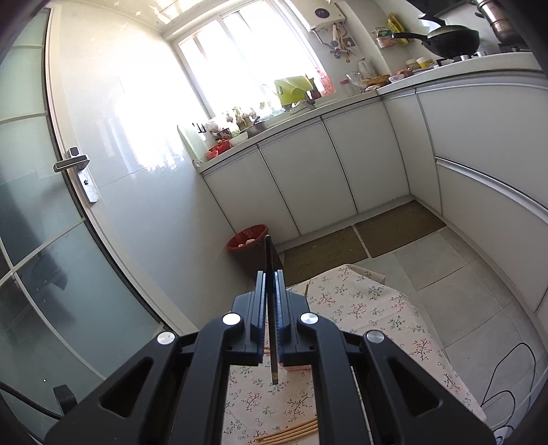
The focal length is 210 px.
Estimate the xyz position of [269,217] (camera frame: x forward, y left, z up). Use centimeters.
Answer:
(134.9, 0.7, 5.6)

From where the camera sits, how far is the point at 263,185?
1255 mm

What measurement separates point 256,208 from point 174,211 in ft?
1.791

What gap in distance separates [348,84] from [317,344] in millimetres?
1797

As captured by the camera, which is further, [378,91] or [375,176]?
[375,176]

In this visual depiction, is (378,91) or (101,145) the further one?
(378,91)

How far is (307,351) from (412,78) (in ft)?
3.133

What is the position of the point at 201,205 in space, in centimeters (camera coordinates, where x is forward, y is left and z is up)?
(115.5, 38.9, 12.0)

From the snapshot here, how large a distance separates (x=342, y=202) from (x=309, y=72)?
116.3 cm

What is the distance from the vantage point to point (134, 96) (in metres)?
0.789

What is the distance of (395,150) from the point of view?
1052 millimetres

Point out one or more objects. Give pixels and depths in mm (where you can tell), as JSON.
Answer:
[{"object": "loose bamboo chopsticks", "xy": [291, 432]}, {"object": "table", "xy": [370, 308], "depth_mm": 479}]

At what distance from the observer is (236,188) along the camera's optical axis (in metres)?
1.282

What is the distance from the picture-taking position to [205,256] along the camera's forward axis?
1.022 metres

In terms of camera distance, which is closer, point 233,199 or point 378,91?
point 378,91

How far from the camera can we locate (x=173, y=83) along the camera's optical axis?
1.236 metres

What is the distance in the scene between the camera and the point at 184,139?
1.174m

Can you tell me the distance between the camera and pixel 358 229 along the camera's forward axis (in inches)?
50.16
